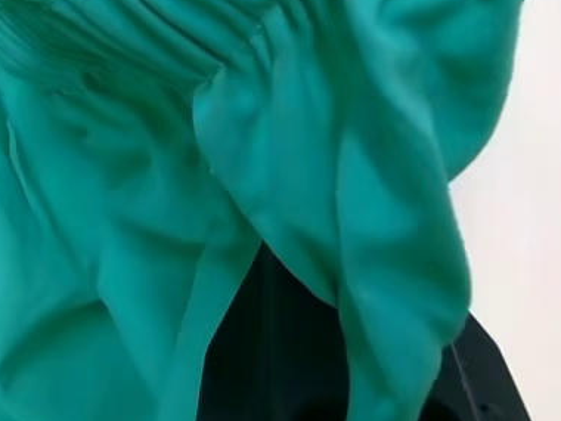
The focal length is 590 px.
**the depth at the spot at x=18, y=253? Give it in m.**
Looks like 0.101 m.

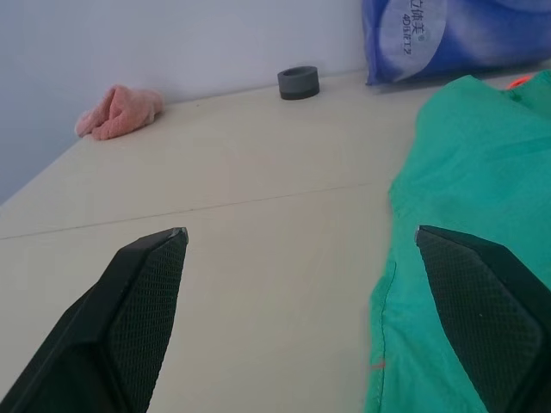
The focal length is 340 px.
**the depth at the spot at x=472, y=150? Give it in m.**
Looks like 0.222 m.

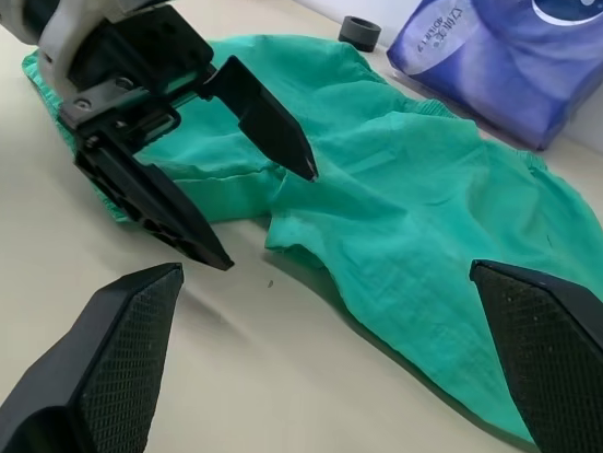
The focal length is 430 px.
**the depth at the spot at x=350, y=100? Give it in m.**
Looks like 0.426 m.

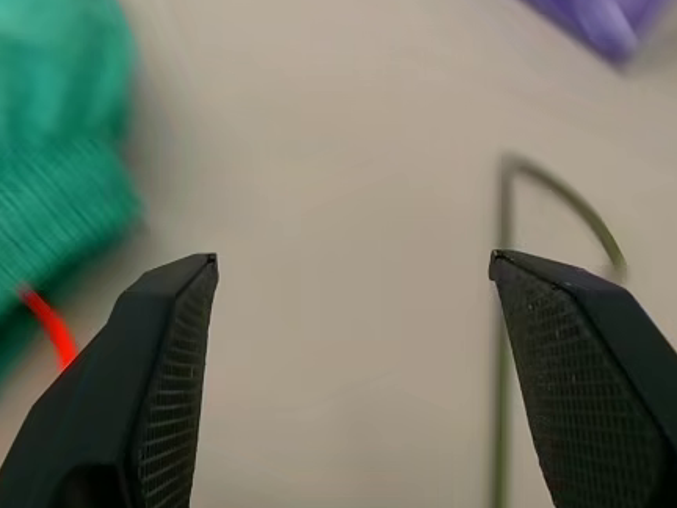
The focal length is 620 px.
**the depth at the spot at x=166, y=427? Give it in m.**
Looks like 0.068 m.

